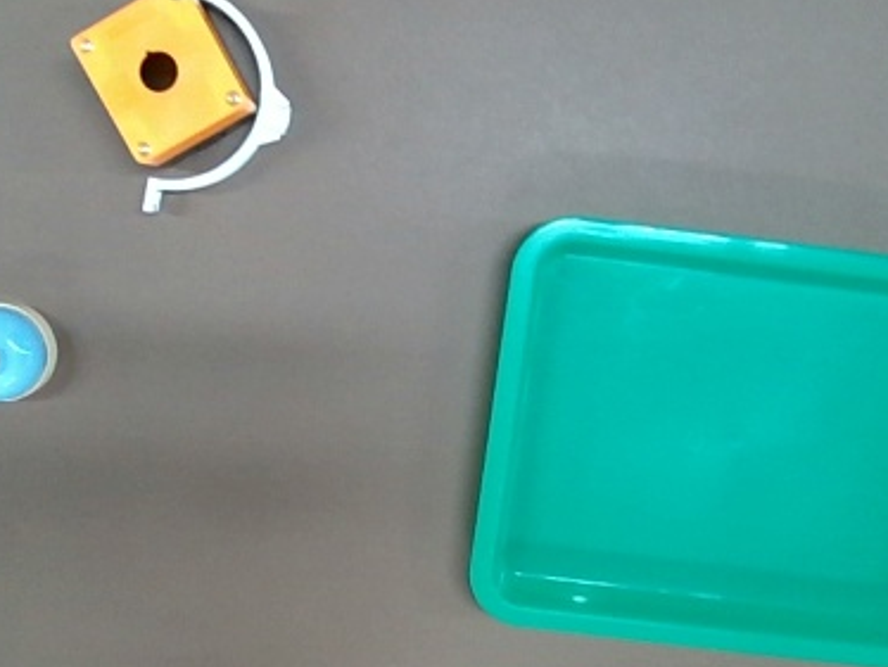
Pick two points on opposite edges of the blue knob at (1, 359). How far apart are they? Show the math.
True size ≈ 5.9 cm
Edge pixels: (1, 305), (1, 399)
Size in pixels = 399 − 305 = 94 px
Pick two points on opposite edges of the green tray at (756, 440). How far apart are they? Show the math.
True size ≈ 26.1 cm
Edge pixels: (733, 648), (784, 245)
Size in pixels = √((784 − 733)² + (648 − 245)²) = 406 px
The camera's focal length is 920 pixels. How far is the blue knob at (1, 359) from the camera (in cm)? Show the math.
Distance = focal length × true size ÷ size in pixels = 920 × 5.9 ÷ 94 = 57.7 cm
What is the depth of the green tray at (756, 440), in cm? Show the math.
Distance = focal length × true size ÷ size in pixels = 920 × 26.1 ÷ 406 = 59.1 cm
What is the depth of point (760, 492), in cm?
60.5
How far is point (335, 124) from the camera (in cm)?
57.3
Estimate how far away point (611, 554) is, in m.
0.615
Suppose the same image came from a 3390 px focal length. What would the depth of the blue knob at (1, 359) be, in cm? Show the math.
Distance = focal length × true size ÷ size in pixels = 3390 × 5.9 ÷ 94 = 212.8 cm
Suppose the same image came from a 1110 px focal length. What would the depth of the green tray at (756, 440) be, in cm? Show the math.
Distance = focal length × true size ÷ size in pixels = 1110 × 26.1 ÷ 406 = 71.4 cm
